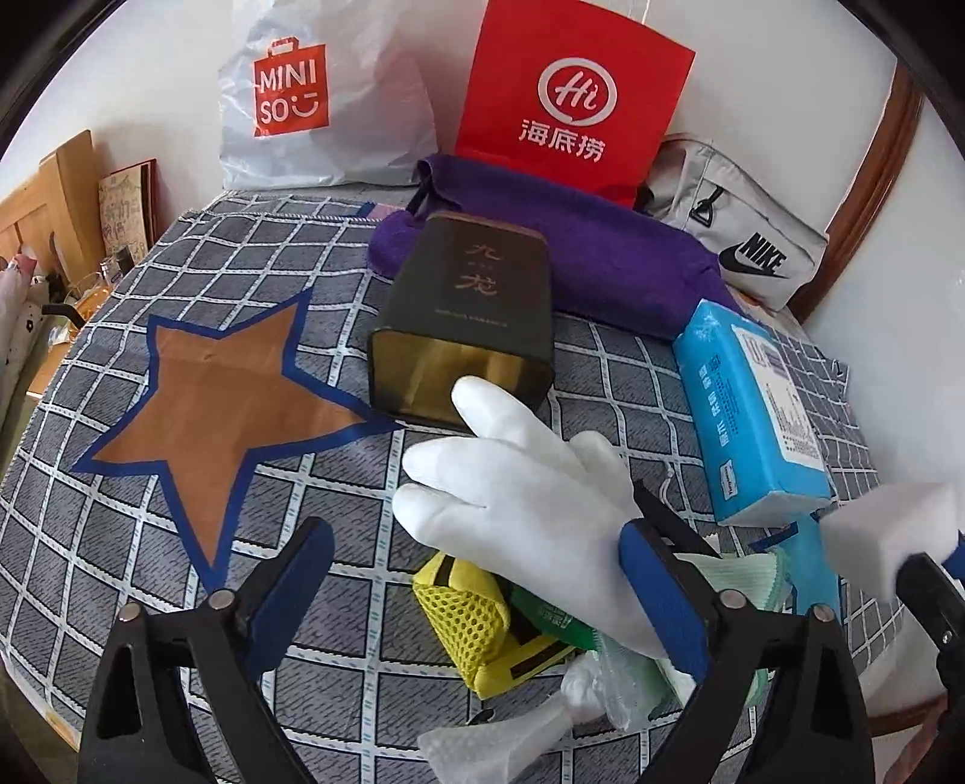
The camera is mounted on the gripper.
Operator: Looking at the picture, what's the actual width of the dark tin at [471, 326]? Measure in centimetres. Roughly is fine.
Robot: 7 cm.
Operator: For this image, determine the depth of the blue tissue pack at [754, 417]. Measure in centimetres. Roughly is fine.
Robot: 18 cm.
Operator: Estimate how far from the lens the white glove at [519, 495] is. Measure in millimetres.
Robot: 113 mm.
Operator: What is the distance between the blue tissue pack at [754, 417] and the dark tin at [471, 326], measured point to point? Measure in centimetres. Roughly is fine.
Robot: 17 cm.
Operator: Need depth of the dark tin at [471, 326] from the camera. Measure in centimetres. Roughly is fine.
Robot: 15 cm.
